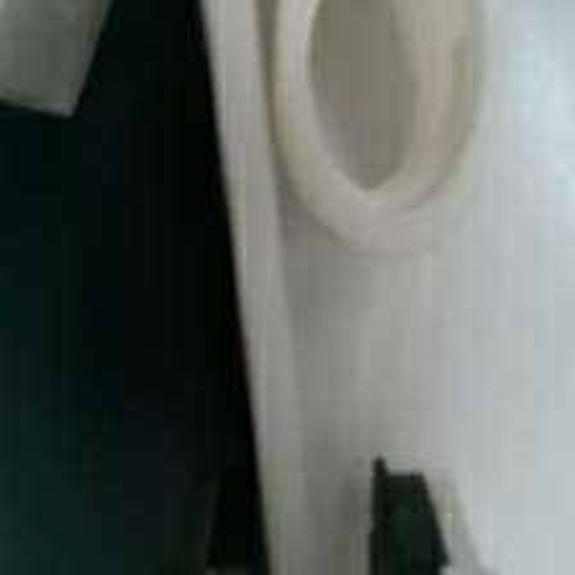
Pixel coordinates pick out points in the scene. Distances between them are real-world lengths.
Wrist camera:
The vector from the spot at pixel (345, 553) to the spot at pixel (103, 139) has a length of 83 millimetres.
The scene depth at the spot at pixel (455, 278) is 104 millimetres.
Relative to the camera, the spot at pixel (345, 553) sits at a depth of 106 millimetres.
